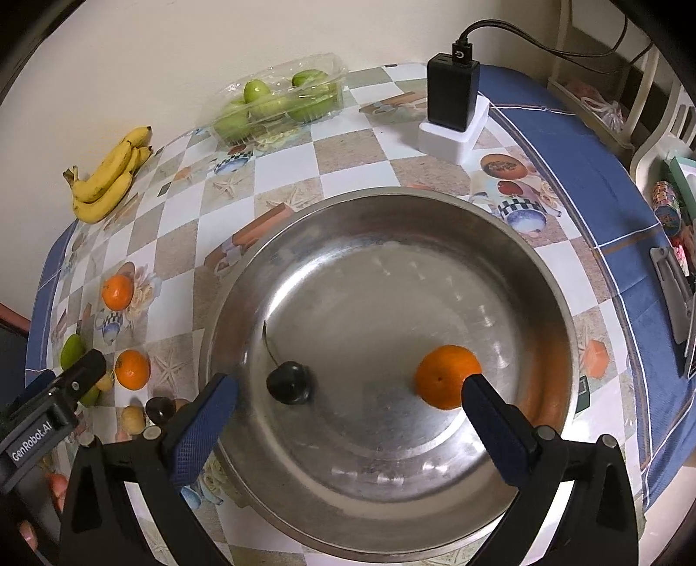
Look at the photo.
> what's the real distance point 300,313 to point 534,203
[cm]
21.8 centimeters
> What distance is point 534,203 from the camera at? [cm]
18.2 centimeters
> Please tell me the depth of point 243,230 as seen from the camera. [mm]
219 millimeters
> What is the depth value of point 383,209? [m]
0.174 meters
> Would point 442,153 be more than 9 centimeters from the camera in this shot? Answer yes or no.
yes
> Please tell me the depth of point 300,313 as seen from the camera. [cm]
18.1 centimeters
